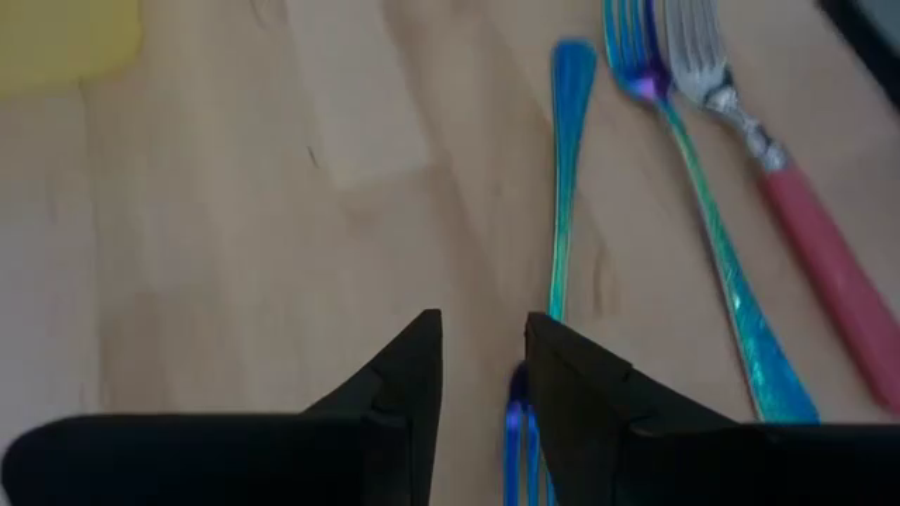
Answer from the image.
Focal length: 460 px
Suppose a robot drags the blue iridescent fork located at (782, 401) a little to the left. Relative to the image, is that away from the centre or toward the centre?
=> toward the centre
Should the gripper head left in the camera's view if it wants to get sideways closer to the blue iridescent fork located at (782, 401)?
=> no
